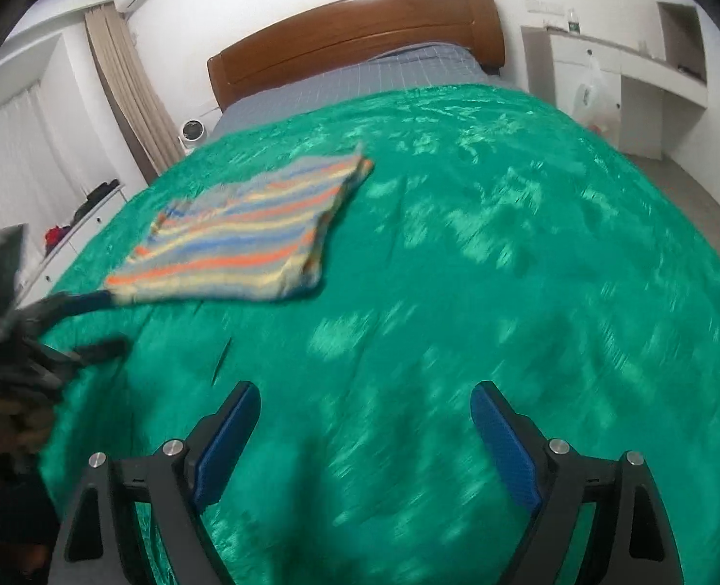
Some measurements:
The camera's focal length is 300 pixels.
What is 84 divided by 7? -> It is 12.
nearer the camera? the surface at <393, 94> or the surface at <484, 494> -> surface at <484, 494>
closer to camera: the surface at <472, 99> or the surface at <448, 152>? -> surface at <448, 152>
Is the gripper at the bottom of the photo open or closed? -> The gripper is open, with its two fingers well apart.
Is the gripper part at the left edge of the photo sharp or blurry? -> It is blurry.
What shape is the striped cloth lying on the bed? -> It is roughly rectangular.
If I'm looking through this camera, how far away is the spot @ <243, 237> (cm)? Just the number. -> 28.5
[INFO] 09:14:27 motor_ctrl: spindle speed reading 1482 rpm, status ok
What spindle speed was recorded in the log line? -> The recorded spindle speed was 1482 rpm.
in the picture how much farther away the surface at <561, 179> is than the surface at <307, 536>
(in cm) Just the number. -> 13.1
